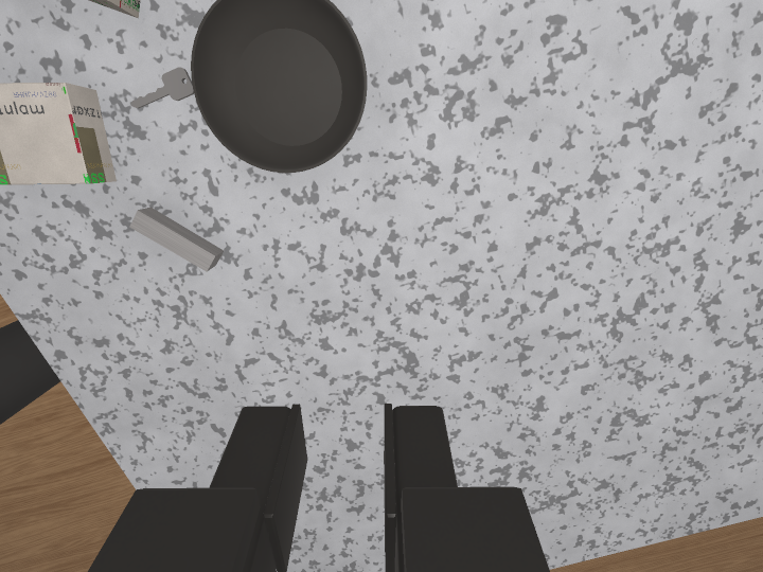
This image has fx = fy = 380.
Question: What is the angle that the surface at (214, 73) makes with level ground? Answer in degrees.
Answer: 52

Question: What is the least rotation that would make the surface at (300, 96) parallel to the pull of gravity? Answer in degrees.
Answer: 90

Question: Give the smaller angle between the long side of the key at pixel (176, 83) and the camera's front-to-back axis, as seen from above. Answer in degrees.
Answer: 73

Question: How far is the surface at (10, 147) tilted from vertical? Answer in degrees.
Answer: 90

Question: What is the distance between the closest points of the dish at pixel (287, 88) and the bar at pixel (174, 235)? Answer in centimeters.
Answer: 8.7

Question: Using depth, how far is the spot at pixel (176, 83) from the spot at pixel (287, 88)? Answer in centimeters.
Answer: 8.8

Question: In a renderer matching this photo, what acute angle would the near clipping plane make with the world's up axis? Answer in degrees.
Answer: 72

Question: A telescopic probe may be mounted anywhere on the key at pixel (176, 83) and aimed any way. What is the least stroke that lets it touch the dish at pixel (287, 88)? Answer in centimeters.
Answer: 2.1

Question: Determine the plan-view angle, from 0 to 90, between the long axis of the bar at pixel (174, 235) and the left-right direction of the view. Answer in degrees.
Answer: 34

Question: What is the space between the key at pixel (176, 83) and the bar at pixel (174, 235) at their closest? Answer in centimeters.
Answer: 8.0

